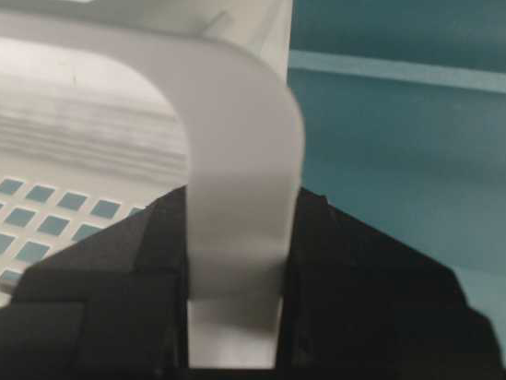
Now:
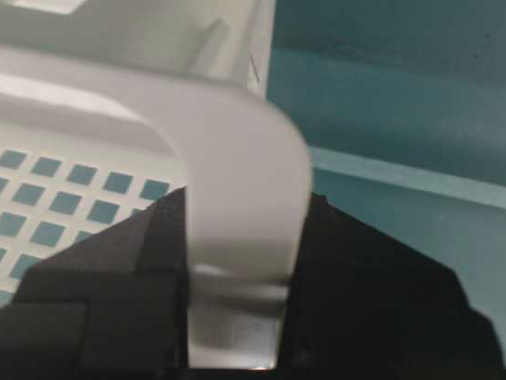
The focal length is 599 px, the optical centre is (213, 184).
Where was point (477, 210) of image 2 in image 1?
[487, 98]
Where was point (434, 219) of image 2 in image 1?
[452, 110]
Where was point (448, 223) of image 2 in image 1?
[464, 112]
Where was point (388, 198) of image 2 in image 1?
[413, 96]
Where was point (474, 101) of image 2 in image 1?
[475, 2]
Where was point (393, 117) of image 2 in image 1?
[411, 23]
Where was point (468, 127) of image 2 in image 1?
[473, 25]
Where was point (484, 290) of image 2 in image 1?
[500, 170]
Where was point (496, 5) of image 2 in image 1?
out of view
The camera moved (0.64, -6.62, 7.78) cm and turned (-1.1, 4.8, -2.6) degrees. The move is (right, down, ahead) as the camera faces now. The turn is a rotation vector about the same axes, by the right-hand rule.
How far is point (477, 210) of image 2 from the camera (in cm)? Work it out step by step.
Match in image 1: (487, 98)
Lens distortion: small
With the camera's turn undone = (487, 98) rotated by (1.1, -4.8, 2.6) degrees = (433, 100)
Disparity in y = 100 - 210 = -110 px
Pixels from centre = 100 - 184 = -84 px
Depth = (focal length * move down - pixels from centre * move ahead) / disparity = (599 * (-6.62) - (-84) * 7.78) / (-110) = (-3965.38 - (-653.52)) / (-110) = -3311.86 / (-110) = 30.1 cm
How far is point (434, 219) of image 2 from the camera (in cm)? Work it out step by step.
Match in image 1: (452, 110)
Lens distortion: small
With the camera's turn undone = (452, 110) rotated by (1.1, -4.8, 2.6) degrees = (399, 110)
Disparity in y = 110 - 219 = -109 px
Pixels from centre = 110 - 184 = -74 px
Depth = (focal length * move down - pixels from centre * move ahead) / disparity = (599 * (-6.62) - (-74) * 7.78) / (-109) = (-3965.38 - (-575.72)) / (-109) = -3389.66 / (-109) = 31.1 cm
